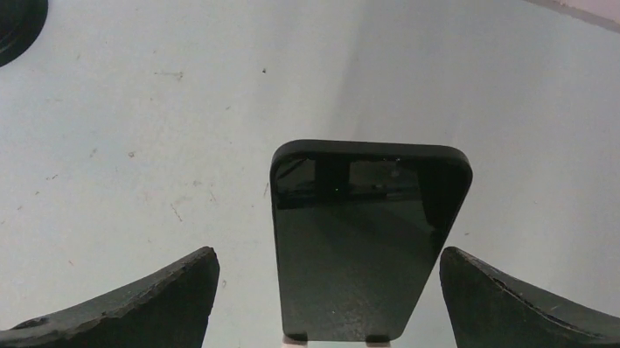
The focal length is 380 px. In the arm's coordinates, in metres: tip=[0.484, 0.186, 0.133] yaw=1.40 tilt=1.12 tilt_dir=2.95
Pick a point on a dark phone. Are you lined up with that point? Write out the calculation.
Dark phone: pixel (367, 197)
Where the gripper would land if lowered straight down: (326, 258)
Gap right in the image ~ 0.015 m
Gap up in the image ~ 0.019 m
Image right, in the arm's axes = (cos(yaw), sin(yaw)) = (cos(1.40), sin(1.40)) = (0.170, 0.985)
Image up, in the arm's axes = (-sin(yaw), cos(yaw)) = (-0.985, 0.170)
Move = gap right * image right + gap up * image up = 0.015 * (0.170, 0.985) + 0.019 * (-0.985, 0.170) = (-0.016, 0.018) m
Target = tip + move = (0.484, 0.186) + (-0.016, 0.018) = (0.468, 0.204) m
Length of the move = sqrt((-0.016)**2 + 0.018**2) = 0.024 m
Lined up (within 0.02 m)? 0.024 >= 0.02, so no
